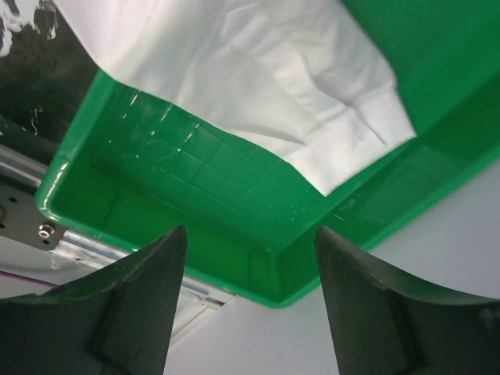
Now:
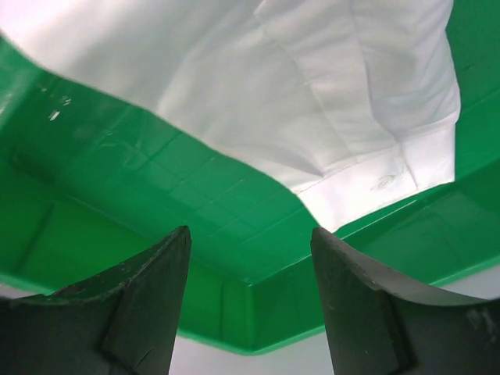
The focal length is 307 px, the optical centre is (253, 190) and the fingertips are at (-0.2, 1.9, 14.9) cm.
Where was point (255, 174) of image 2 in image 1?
[256, 150]
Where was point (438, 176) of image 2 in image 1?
[399, 133]
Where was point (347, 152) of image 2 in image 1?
[317, 122]
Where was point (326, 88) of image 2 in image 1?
[283, 75]
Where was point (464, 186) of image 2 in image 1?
[427, 140]
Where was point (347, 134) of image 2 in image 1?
[311, 107]
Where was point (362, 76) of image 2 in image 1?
[301, 63]
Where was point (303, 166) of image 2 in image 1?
[288, 137]
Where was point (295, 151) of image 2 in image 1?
[279, 126]
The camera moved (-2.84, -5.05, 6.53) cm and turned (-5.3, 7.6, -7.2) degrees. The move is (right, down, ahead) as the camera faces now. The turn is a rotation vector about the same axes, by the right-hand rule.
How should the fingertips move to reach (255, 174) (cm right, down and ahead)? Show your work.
Match in image 1: (256, 150)
Lens distortion: small
With the camera's turn undone = (256, 150) rotated by (5.3, -7.6, 7.2) degrees = (222, 118)
Parallax in y = 118 − 174 = -56 px
Pixels from centre = 118 − 190 = -72 px
Depth = (focal length × move down − pixels from centre × move ahead) / parallax = (307 × (-5.05) − (-72) × 6.53) / (-56) = (-1550.35 − (-470.16)) / (-56) = -1080.19 / (-56) = 19.3 cm
Right of the camera = (x − centre x) × depth / focal length = (255 − 253) × 19.3 / 307 = 0.1 cm
Down from the camera = (y − centre y) × depth / focal length = (174 − 190) × 19.3 / 307 = -1.0 cm
Offset = (right, down, depth) − fingertips = (0.1, -1.0, 19.3) − (-0.2, 1.9, 14.9) = (0.3, -2.9, 4.4) cm
Between the fingers? no
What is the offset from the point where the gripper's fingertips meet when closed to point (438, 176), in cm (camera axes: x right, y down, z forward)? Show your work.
Match in image 1: (399, 133)
Lens distortion: small
With the camera's turn undone = (399, 133) rotated by (5.3, -7.6, 7.2) degrees = (361, 123)
Parallax in x = 361 − 438 = -77 px
Pixels from centre = 361 − 253 = 108 px
Depth = (focal length × move right − pixels from centre × move ahead) / parallax = (307 × (-2.84) − 108 × 6.53) / (-77) = (-871.88 − 705.24) / (-77) = -1577.12 / (-77) = 20.5 cm
Right of the camera ≈ 12.5 cm
Down from the camera ≈ -1.0 cm
Offset = (right, down, depth) − fingertips = (12.5, -1.0, 20.5) − (-0.2, 1.9, 14.9) = (12.7, -2.9, 5.6) cm
Between the fingers? no
